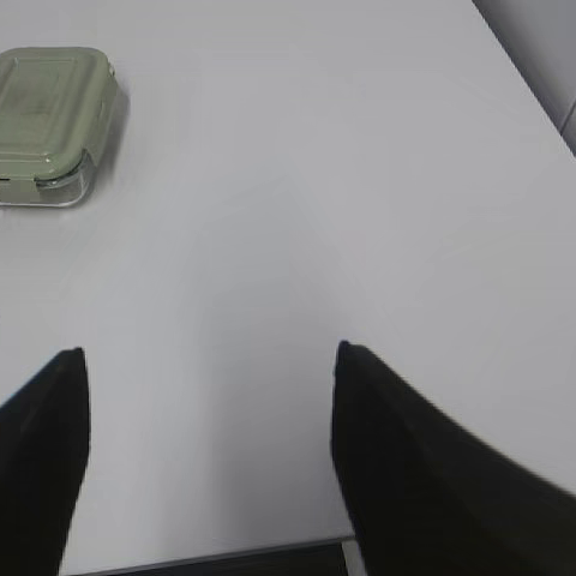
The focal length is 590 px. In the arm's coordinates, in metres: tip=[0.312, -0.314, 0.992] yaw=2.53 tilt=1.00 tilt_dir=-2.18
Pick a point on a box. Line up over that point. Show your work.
Box: pixel (31, 119)
Going straight down, the gripper lands at: (204, 544)
Error right in the picture ≈ -0.121 m
Error up in the picture ≈ 0.275 m
Picture right, in the arm's axes = (cos(yaw), sin(yaw)) = (cos(2.53), sin(2.53)) = (-0.819, 0.574)
Picture up, in the arm's axes = (-sin(yaw), cos(yaw)) = (-0.574, -0.819)
Move = error right * picture right + error up * picture up = -0.121 * (-0.819, 0.574) + 0.275 * (-0.574, -0.819) = (-0.059, -0.295) m
New position = tip + move = (0.312, -0.314) + (-0.059, -0.295) = (0.253, -0.609) m
Length of the move = sqrt((-0.059)^2 + (-0.295)^2) = 0.301 m
Lined up already (within 0.02 m)? 0.301 >= 0.02, so no
